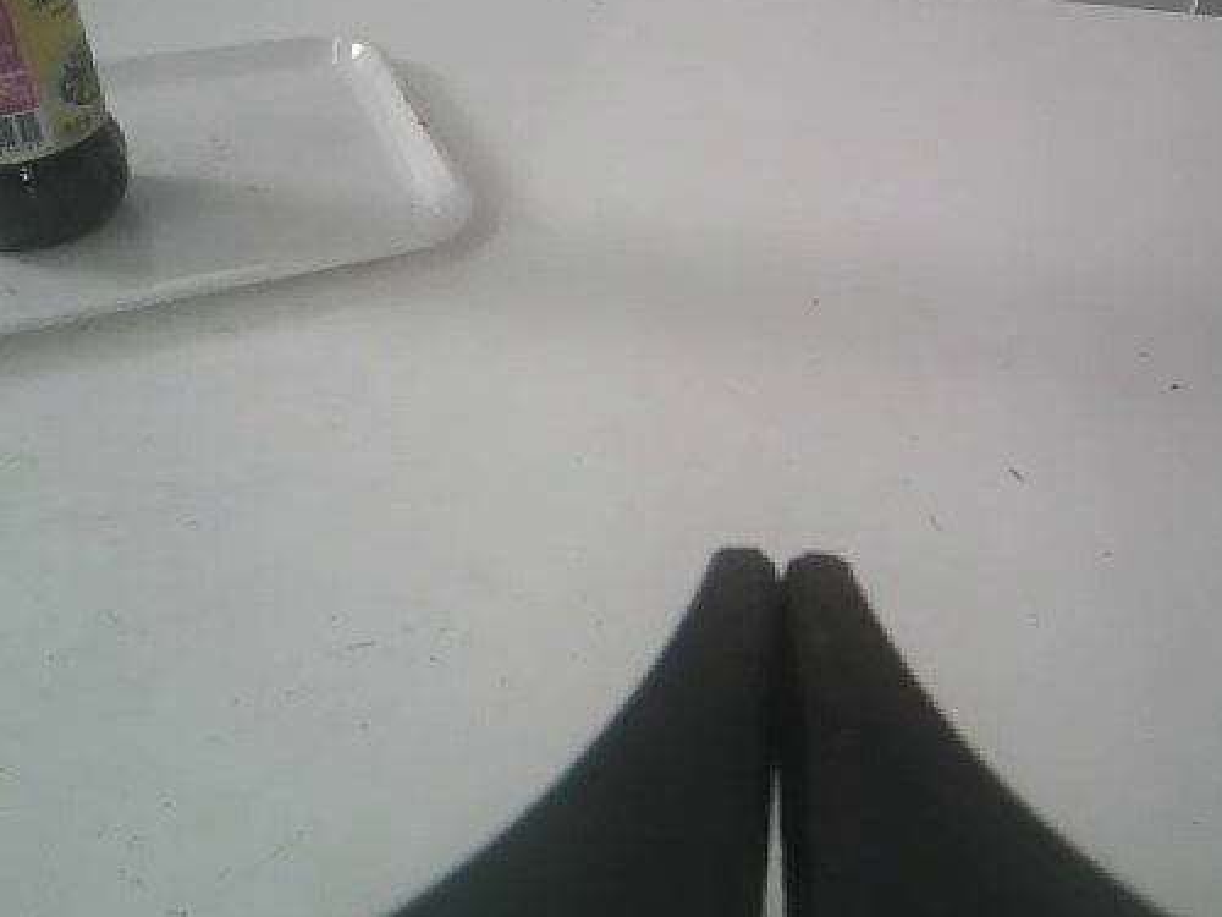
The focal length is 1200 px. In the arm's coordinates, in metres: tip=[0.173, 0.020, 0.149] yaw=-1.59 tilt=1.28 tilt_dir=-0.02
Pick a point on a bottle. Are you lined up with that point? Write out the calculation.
Bottle: pixel (42, 81)
Going straight down, the gripper lands: below the picture
Offset right in the picture: about -0.232 m
Offset up in the picture: about 0.284 m
Picture right, in the arm's axes = (cos(yaw), sin(yaw)) = (cos(-1.59), sin(-1.59)) = (-0.019, -1.000)
Picture up, in the arm's axes = (-sin(yaw), cos(yaw)) = (1.000, -0.019)
Move = offset right * picture right + offset up * picture up = -0.232 * (-0.019, -1.000) + 0.284 * (1.000, -0.019) = (0.288, 0.227) m
Goal = tip + move = (0.173, 0.020) + (0.288, 0.227) = (0.461, 0.247) m
Length of the move = sqrt(0.288^2 + 0.227^2) = 0.367 m
Lined up (within 0.02 m)? 0.367 >= 0.02, so no
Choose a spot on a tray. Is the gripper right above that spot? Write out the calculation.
Tray: pixel (272, 177)
Going straight down, the gripper lands: below the picture
Offset right in the picture: about -0.189 m
Offset up in the picture: about 0.335 m
Picture right, in the arm's axes = (cos(yaw), sin(yaw)) = (cos(-1.59), sin(-1.59)) = (-0.019, -1.000)
Picture up, in the arm's axes = (-sin(yaw), cos(yaw)) = (1.000, -0.019)
Move = offset right * picture right + offset up * picture up = -0.189 * (-0.019, -1.000) + 0.335 * (1.000, -0.019) = (0.339, 0.183) m
Goal = tip + move = (0.173, 0.020) + (0.339, 0.183) = (0.512, 0.203) m
Length of the move = sqrt(0.339^2 + 0.183^2) = 0.385 m
Lined up (within 0.02 m)? 0.385 >= 0.02, so no
